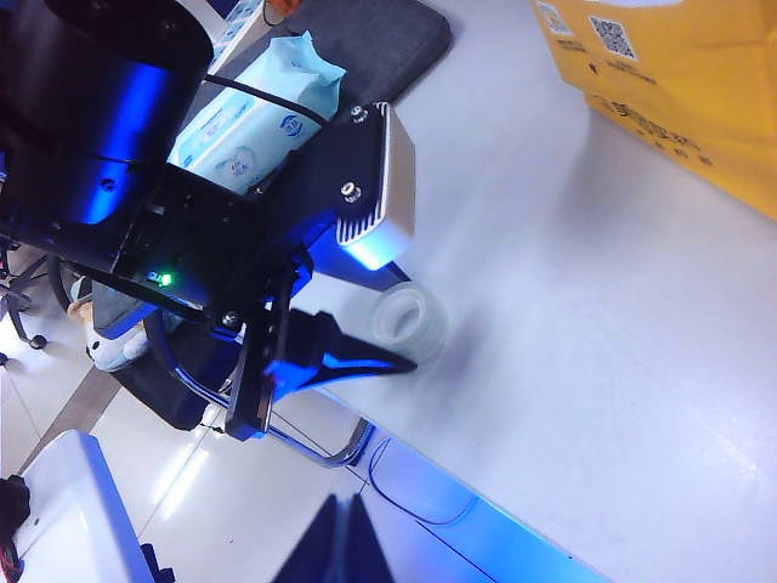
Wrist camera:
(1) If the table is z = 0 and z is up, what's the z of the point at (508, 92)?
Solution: 0.0 inches
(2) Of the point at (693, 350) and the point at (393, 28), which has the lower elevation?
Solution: The point at (693, 350)
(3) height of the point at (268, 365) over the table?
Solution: 3.8 inches
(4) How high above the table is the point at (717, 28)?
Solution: 4.2 inches
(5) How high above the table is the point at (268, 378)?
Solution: 3.5 inches
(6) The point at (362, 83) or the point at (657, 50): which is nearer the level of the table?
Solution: The point at (362, 83)
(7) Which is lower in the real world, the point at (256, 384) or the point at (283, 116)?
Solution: The point at (283, 116)
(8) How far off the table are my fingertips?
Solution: 6.4 inches
